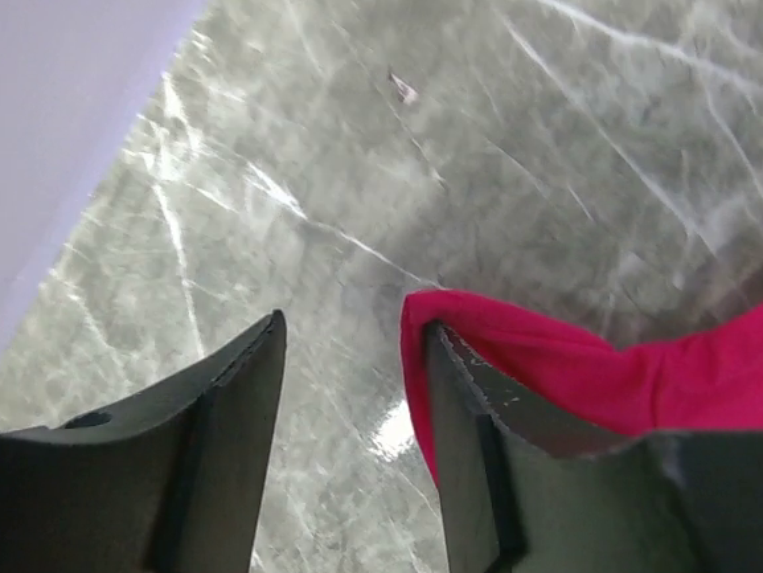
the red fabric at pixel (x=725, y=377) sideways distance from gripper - right: 10 centimetres
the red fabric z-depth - 14 centimetres
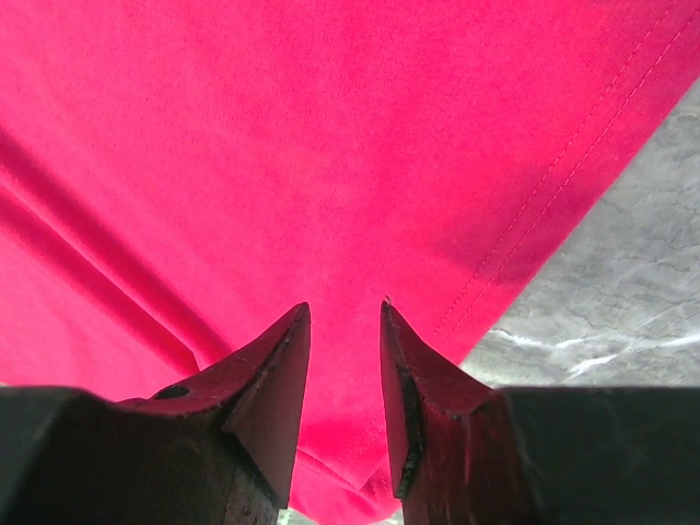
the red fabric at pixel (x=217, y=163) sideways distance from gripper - left: 6 centimetres
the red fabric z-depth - 18 centimetres
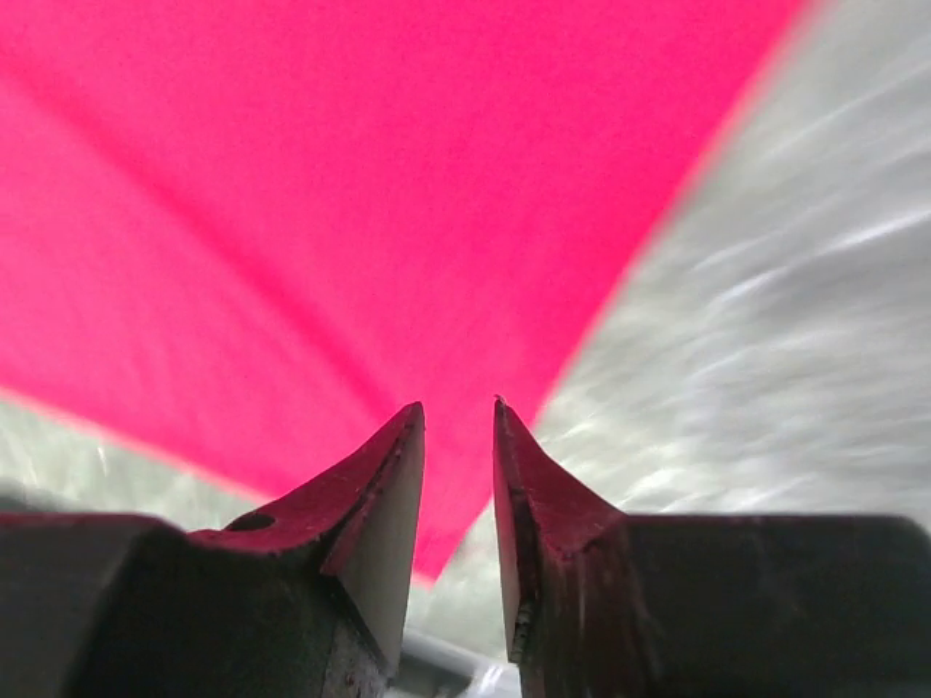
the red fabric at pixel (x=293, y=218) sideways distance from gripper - left: 6 centimetres
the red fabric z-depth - 21 centimetres
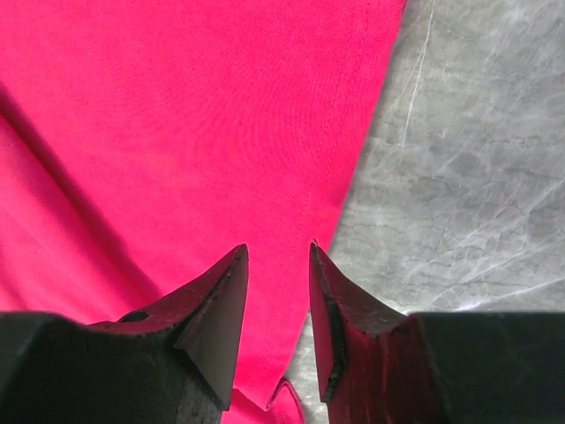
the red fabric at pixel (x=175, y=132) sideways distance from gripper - left: 6 centimetres
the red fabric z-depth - 18 centimetres
